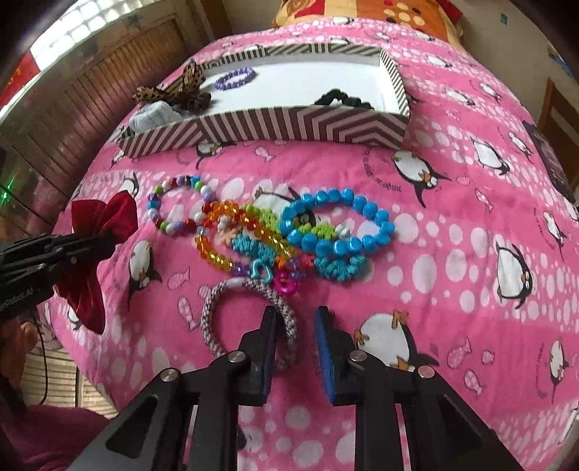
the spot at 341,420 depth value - 95 millimetres
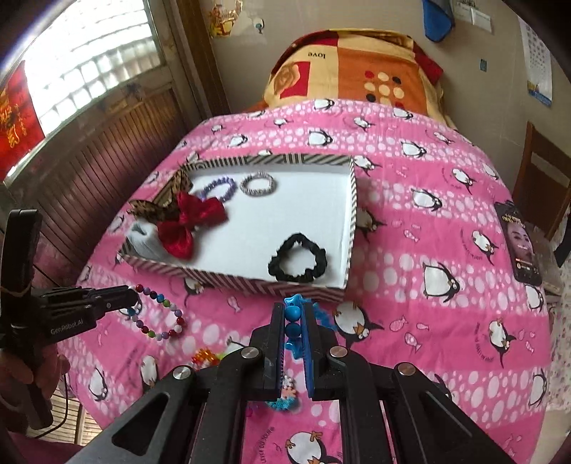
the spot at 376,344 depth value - 186 millimetres
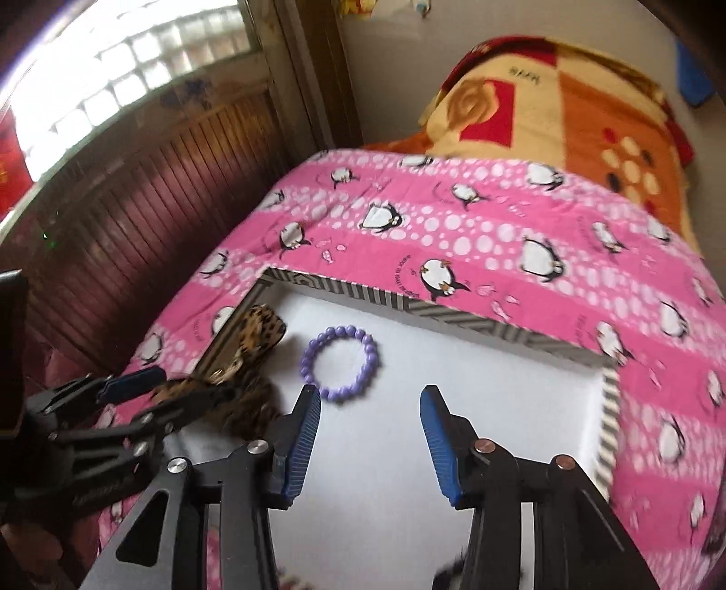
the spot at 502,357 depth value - 207 millimetres
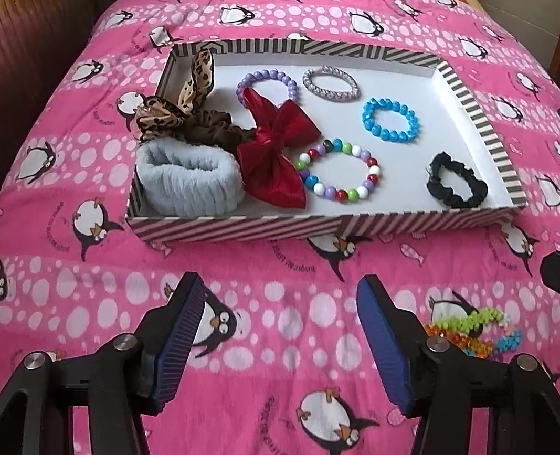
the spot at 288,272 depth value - 229 millimetres
